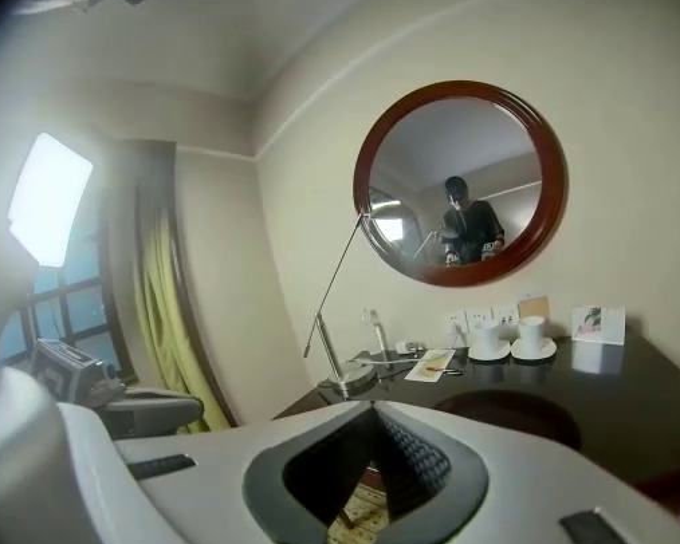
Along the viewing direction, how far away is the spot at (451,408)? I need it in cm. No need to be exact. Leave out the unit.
37
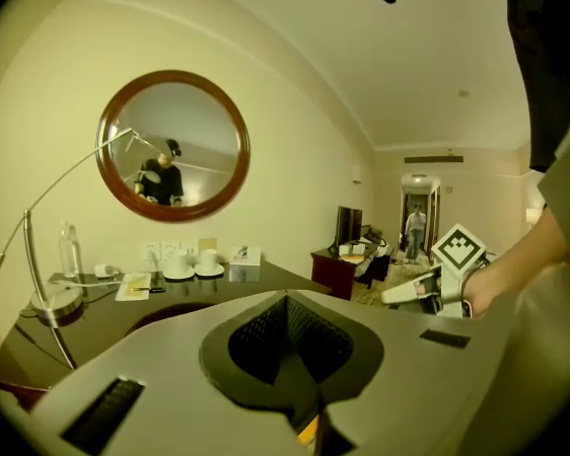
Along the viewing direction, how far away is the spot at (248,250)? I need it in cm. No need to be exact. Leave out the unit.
87
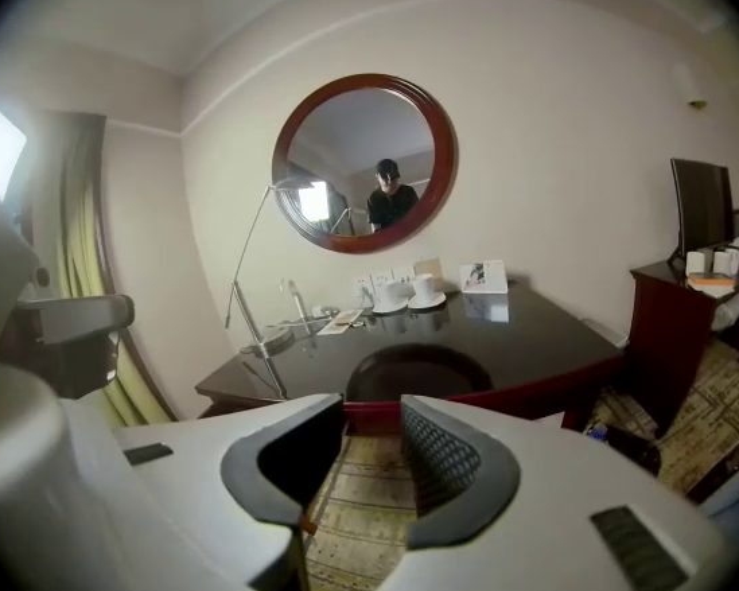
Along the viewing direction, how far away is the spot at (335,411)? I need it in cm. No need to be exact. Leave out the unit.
9
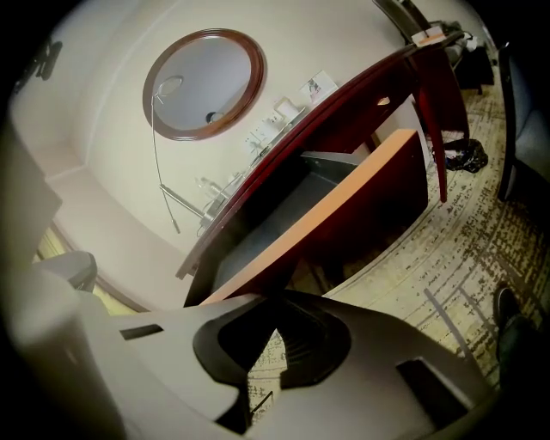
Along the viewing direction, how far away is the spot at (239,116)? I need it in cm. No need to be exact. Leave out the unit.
60
